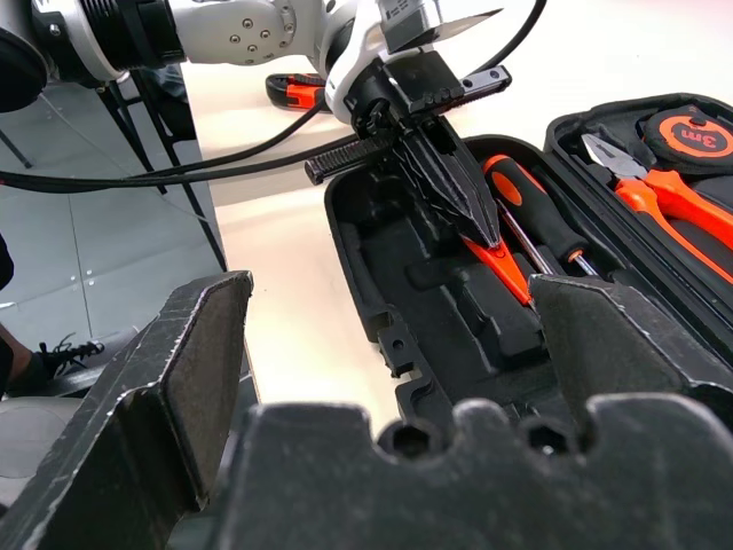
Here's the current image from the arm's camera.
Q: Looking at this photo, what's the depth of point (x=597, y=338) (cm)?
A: 7.5 cm
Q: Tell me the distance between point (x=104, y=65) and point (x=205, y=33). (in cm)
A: 5.7 cm
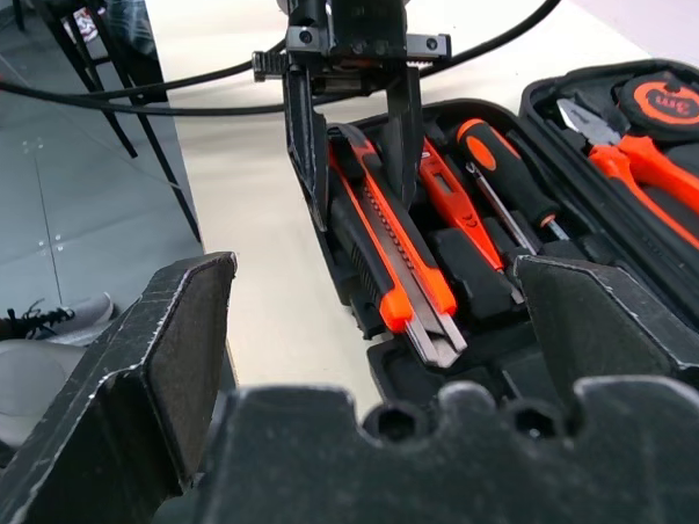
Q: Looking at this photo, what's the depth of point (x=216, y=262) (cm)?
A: 8.9 cm
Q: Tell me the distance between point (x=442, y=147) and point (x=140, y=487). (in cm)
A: 25.2 cm
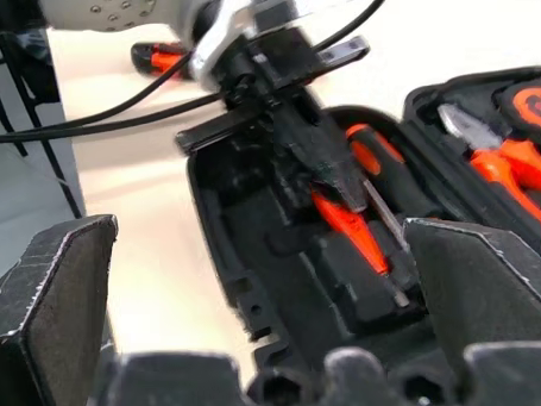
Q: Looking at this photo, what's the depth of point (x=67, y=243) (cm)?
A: 7.2 cm
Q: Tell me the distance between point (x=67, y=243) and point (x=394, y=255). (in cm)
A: 20.0 cm
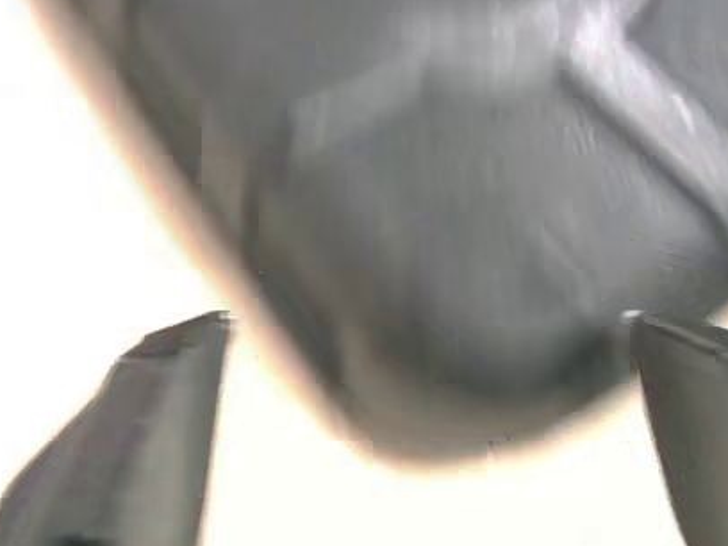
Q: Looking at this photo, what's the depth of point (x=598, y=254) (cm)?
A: 11.5 cm
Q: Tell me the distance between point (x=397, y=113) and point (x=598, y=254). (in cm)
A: 4.4 cm
